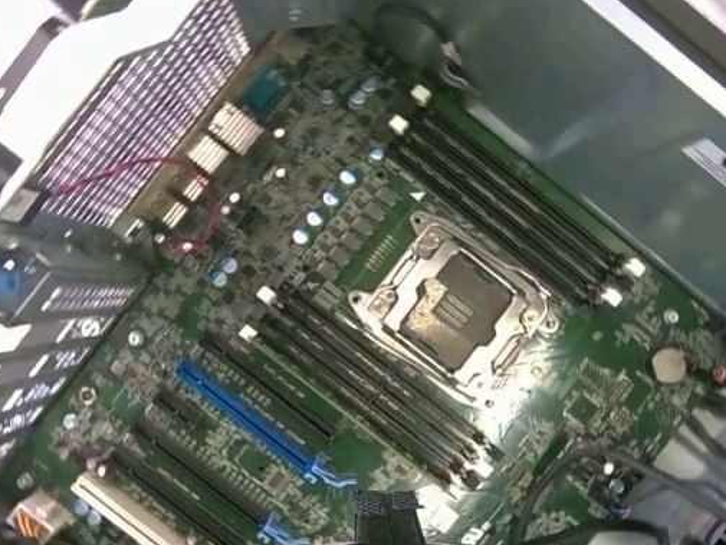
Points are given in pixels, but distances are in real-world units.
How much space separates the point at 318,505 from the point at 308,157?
0.643 ft

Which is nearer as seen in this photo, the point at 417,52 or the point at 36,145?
the point at 36,145

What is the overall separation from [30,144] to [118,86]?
51 mm

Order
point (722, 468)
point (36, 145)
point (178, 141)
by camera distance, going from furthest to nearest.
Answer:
1. point (722, 468)
2. point (178, 141)
3. point (36, 145)

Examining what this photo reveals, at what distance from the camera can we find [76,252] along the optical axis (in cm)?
23.9

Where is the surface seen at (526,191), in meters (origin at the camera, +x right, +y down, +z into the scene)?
(0.092, -0.045, 0.320)

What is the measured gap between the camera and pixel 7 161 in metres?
0.166

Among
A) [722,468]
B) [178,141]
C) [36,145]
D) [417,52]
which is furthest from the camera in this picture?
[722,468]

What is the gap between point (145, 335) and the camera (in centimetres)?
31.4

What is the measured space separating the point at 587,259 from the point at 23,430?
0.325m

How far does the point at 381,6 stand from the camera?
276mm

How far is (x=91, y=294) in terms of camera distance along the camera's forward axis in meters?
0.253

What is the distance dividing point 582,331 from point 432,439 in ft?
0.347

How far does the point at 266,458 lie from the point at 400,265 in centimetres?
13.2

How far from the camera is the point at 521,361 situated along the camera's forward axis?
0.318 metres

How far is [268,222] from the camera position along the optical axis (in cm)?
31.8

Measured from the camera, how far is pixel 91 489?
295 mm

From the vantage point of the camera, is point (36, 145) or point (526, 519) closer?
point (36, 145)

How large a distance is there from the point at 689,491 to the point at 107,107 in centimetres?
30.5

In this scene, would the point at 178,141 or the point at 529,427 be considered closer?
the point at 178,141

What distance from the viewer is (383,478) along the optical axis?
0.315 meters

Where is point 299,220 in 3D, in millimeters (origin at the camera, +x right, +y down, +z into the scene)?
(-35, -29, 319)

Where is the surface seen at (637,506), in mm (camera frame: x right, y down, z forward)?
(158, 135, 319)
